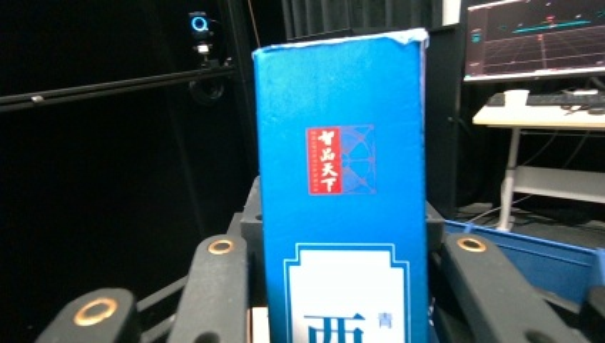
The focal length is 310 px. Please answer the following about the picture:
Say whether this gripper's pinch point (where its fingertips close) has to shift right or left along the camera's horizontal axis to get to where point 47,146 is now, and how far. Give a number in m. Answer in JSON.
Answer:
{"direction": "left", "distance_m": 0.814}

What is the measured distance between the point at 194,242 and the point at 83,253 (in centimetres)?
45.9

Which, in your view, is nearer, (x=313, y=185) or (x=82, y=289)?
(x=313, y=185)

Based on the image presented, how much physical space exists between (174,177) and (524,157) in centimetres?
181.3

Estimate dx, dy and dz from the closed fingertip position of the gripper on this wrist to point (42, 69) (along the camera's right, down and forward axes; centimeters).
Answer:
(-80.0, -31.6, 82.5)

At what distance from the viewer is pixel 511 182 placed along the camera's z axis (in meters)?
1.62

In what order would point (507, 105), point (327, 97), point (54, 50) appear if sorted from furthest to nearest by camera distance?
point (507, 105), point (54, 50), point (327, 97)

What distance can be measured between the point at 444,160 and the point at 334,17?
101.3 cm

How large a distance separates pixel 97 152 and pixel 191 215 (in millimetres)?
485

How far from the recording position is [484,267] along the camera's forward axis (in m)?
0.06

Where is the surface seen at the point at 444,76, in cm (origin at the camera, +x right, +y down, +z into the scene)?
(68.0, -45.2, 147.4)

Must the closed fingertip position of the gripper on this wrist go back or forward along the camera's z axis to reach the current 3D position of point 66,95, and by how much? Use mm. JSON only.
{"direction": "forward", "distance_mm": 853}

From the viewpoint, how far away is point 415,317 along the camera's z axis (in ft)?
0.22

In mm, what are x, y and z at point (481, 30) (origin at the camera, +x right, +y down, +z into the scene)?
(844, -659, 1446)

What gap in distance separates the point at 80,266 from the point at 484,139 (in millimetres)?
1970

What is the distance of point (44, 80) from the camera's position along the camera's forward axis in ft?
3.10

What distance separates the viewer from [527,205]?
5.995 feet

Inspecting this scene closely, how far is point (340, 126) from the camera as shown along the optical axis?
6.6cm

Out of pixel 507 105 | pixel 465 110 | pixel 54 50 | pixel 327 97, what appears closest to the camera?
pixel 327 97

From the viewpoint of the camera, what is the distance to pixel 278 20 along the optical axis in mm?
1446

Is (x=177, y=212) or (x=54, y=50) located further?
(x=177, y=212)

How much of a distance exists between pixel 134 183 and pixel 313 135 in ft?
4.32

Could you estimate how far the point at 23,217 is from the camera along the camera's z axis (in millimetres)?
957

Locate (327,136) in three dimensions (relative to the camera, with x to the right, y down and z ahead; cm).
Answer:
(0.5, -0.7, 6.7)

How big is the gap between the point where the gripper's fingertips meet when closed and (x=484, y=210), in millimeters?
2069

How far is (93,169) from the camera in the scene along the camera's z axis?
3.563 feet

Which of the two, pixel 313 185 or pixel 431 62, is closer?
pixel 313 185
